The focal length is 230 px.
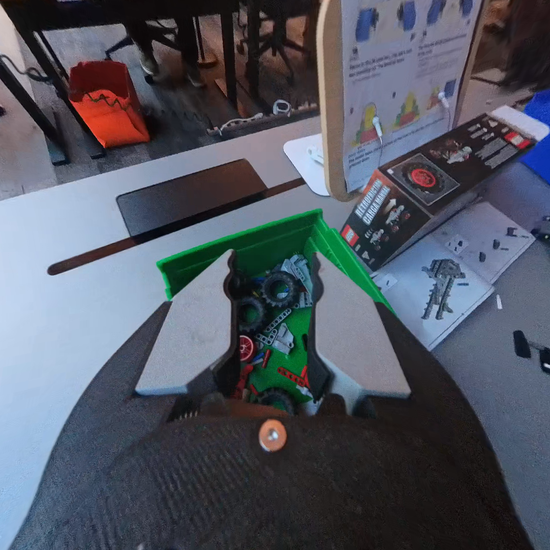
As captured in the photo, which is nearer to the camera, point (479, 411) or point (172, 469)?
point (172, 469)

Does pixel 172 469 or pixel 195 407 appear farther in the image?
pixel 195 407

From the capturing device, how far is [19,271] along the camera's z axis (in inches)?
13.02

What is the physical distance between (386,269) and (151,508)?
41.0cm

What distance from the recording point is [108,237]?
36.8 cm

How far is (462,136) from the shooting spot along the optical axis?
0.336 meters

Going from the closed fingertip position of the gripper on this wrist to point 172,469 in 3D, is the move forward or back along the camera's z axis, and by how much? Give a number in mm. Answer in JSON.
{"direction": "back", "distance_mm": 107}

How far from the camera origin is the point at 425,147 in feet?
1.038

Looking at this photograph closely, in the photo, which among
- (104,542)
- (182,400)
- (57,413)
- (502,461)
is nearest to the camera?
(104,542)

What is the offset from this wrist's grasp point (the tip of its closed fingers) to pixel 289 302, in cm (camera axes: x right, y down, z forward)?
(2.0, 5.3, 16.6)

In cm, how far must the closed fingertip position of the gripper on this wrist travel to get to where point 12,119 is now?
240.5

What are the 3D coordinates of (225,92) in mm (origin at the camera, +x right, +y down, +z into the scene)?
(-395, -1441, 1824)

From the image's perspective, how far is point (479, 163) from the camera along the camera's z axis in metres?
0.311

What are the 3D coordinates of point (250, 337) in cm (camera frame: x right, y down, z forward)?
(-3.2, 8.2, 30.2)

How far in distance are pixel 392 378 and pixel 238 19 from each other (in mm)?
3450

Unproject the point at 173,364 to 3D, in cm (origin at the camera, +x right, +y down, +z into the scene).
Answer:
(-3.0, 2.7, 6.9)

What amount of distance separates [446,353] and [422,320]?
0.055 metres

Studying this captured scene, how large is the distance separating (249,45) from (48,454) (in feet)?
7.464

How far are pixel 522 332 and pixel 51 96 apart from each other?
8.900 feet

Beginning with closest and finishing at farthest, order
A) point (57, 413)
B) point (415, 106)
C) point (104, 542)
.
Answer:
point (104, 542), point (57, 413), point (415, 106)

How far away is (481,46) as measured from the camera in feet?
8.478

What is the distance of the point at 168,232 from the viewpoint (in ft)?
1.310

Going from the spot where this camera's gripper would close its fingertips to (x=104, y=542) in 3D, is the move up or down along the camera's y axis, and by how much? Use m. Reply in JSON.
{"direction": "down", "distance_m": 0.058}

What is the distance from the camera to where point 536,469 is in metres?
0.284

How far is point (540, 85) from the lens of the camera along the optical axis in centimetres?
75.5

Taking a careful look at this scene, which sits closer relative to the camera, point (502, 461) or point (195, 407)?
point (195, 407)

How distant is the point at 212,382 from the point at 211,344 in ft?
0.039
